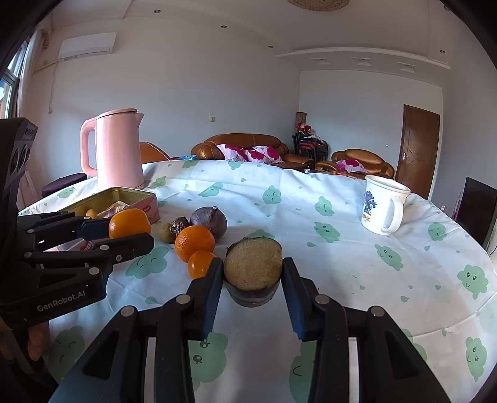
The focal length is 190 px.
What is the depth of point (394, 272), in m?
0.20
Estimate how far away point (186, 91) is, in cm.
228.4
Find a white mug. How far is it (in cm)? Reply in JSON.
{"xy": [385, 196], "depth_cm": 27.2}
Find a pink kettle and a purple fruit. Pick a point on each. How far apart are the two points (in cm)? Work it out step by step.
Pink kettle: at (116, 128), depth ≈ 34.7 cm
Purple fruit: at (211, 217), depth ≈ 23.7 cm
Gap across the image ≈ 35.2 cm
Depth gap = 34.7 − 23.7 = 11.0 cm
Distance = √(gap across the image² + depth gap²) = √(35.2² + 11.0²) = 36.9 cm
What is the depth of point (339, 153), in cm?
348.6
